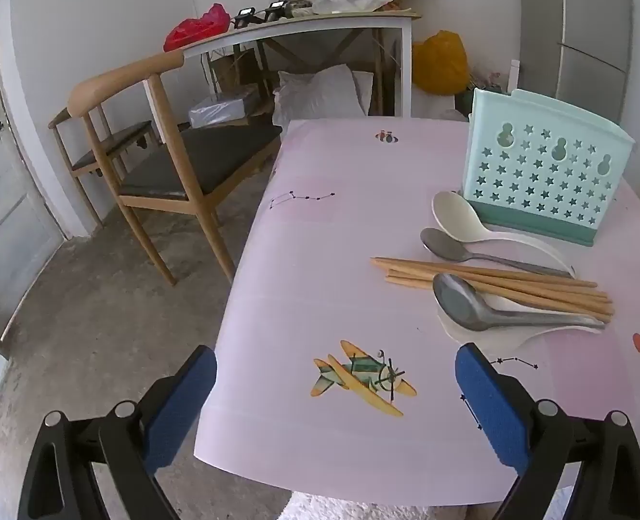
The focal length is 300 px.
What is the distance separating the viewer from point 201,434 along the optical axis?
16.9 cm

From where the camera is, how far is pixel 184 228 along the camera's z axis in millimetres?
1194

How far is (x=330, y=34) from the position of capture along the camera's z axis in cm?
154.7

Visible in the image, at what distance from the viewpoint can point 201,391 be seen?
0.092 metres

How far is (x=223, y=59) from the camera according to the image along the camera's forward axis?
4.872ft

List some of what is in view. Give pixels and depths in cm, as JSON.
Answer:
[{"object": "cluttered side table", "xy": [305, 22], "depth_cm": 75.0}, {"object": "wooden chair", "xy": [160, 152], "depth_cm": 75.6}, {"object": "pink table", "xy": [334, 259], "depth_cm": 27.3}, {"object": "pale green utensil holder", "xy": [539, 171], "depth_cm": 22.3}, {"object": "small metal spoon", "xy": [445, 246], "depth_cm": 25.5}, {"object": "large metal spoon", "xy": [459, 304], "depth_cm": 19.5}]

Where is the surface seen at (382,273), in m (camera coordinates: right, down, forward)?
(0.055, 0.012, 0.254)

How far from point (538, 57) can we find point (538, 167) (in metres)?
1.946

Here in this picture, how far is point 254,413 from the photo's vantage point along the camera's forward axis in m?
0.177

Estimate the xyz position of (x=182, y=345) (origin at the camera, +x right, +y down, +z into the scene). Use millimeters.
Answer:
(-410, 250, 782)

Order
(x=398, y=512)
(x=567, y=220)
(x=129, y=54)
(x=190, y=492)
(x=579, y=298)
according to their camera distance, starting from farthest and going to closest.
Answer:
(x=129, y=54)
(x=190, y=492)
(x=567, y=220)
(x=579, y=298)
(x=398, y=512)

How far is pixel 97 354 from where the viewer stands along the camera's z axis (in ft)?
2.531

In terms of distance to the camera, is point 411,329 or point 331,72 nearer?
point 411,329

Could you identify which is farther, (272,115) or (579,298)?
(272,115)

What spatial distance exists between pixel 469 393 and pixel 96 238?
5.797ft

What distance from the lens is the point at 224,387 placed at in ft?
0.636

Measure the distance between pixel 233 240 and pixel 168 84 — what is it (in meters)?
1.411

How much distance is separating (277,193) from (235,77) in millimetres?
1677
